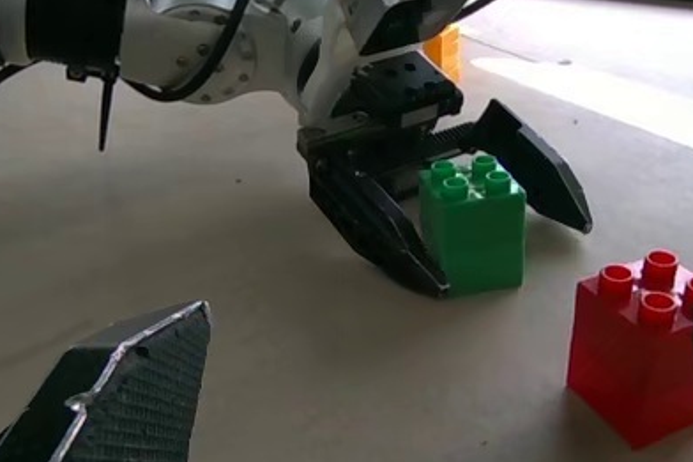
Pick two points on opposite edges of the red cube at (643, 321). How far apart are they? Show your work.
Actual span ~ 5.2 cm
Edges: (633, 448), (649, 252)
Span in the image = sqrt((649 - 633)**2 + (448 - 252)**2) = 197 px
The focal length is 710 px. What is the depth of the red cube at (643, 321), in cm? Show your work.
Distance = focal length * actual span / span in the image = 710 * 5.2 / 197 = 18.7 cm
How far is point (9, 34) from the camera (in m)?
0.308
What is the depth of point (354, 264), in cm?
27.6
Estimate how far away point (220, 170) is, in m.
0.358
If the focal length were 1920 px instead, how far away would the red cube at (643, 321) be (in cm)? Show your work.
Distance = focal length * actual span / span in the image = 1920 * 5.2 / 197 = 50.7 cm
